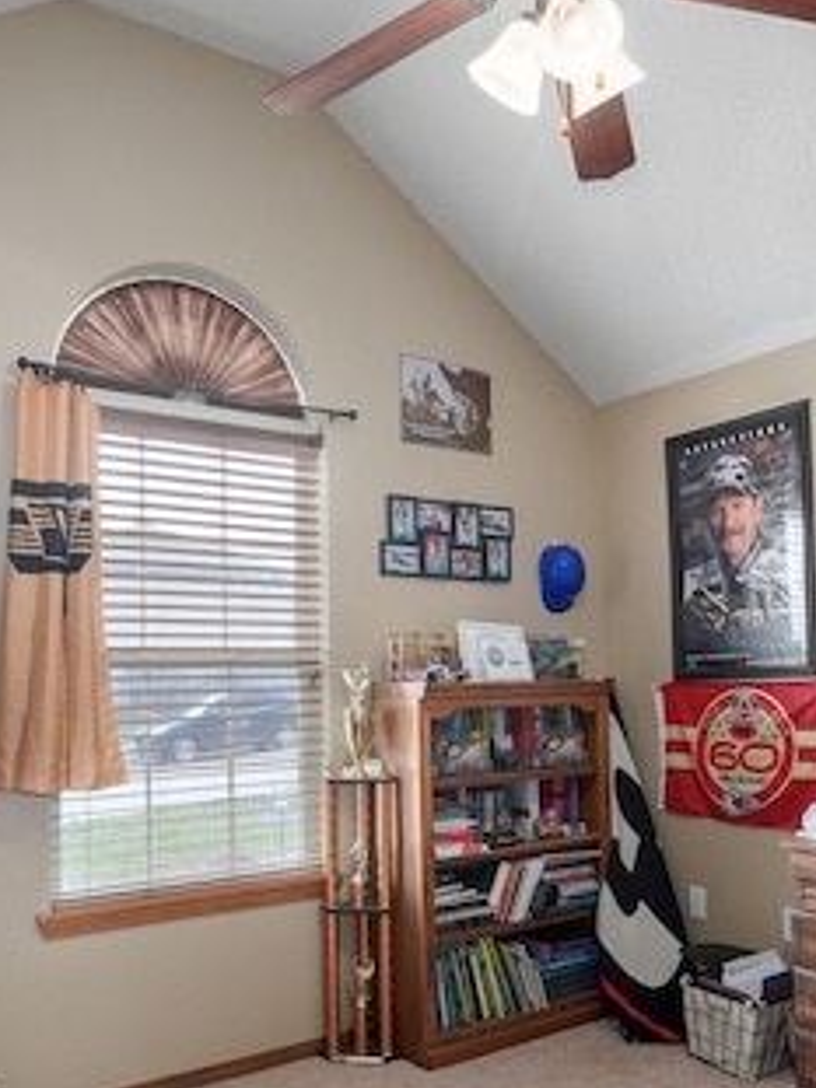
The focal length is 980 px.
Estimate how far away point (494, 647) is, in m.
3.56
